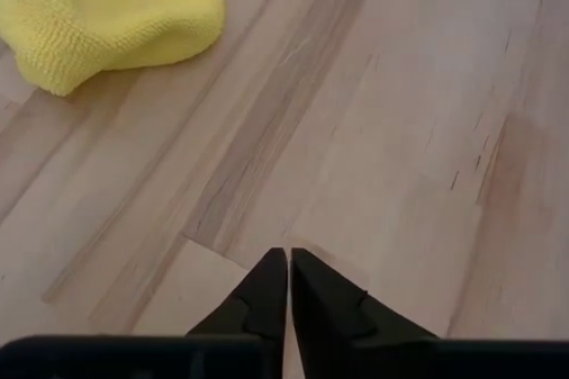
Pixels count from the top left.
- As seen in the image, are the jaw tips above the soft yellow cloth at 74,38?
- no
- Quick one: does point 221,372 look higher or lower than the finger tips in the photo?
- lower
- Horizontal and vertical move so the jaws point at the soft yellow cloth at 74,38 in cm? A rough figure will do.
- left by 8 centimetres, then up by 7 centimetres
